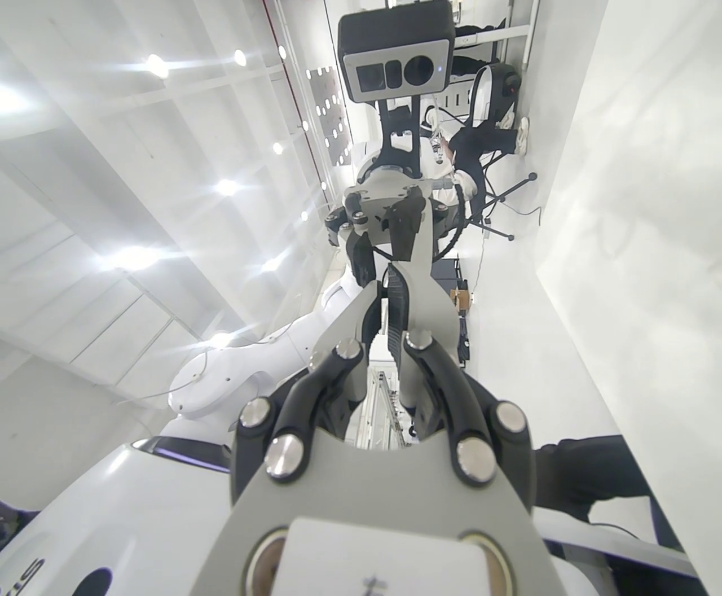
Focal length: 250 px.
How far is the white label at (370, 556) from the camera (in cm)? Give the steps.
True size ≈ 3.6 cm
Endpoints: (282, 556), (484, 556)
Size in pixels = 484 - 282 = 202 px
Depth = focal length · true size / size in pixels = 250 · 3.6 / 202 = 4.5 cm
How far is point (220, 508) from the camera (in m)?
0.28
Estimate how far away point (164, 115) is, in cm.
345.6
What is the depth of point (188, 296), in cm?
394.8
